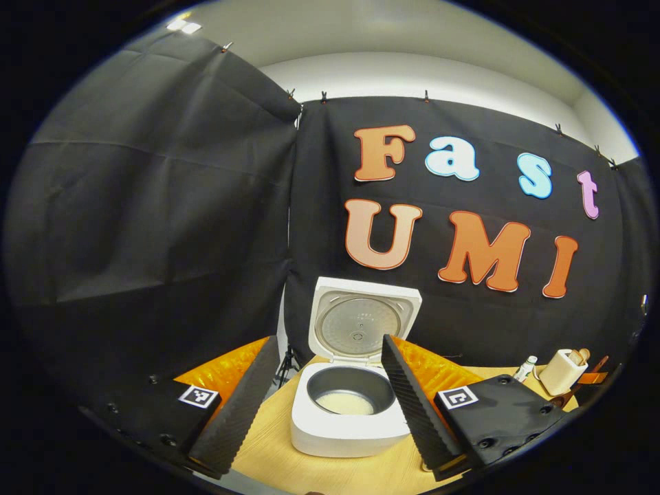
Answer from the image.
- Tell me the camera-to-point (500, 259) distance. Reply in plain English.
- Around 69.8 cm.
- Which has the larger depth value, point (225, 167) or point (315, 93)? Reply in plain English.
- Probably point (315, 93).
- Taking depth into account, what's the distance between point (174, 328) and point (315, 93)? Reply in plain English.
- Around 148.3 cm.
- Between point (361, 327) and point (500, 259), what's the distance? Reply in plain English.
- Roughly 67.8 cm.
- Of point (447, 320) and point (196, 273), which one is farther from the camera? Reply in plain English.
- Point (447, 320) is the more distant one.
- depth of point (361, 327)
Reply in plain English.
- It's about 47.4 cm away.
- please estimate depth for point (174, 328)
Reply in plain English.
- It's about 53.2 cm away.
